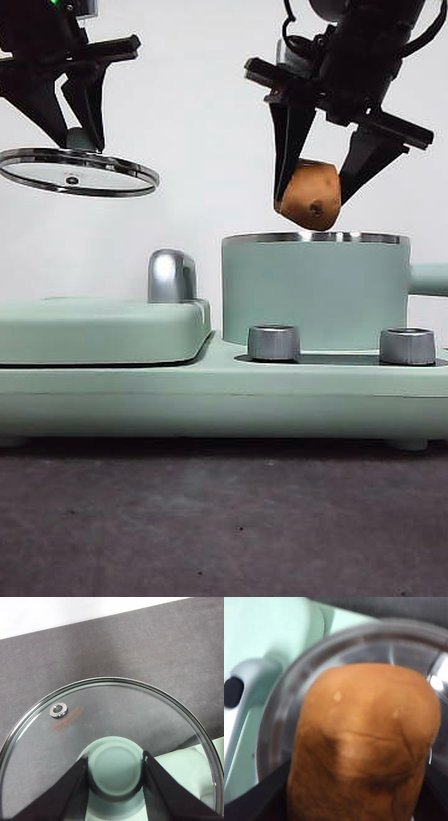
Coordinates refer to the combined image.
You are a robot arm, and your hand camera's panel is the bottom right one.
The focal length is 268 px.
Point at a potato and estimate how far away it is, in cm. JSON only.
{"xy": [362, 745], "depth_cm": 7.4}
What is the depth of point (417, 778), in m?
0.081
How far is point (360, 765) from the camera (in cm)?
7.4
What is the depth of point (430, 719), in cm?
7.8
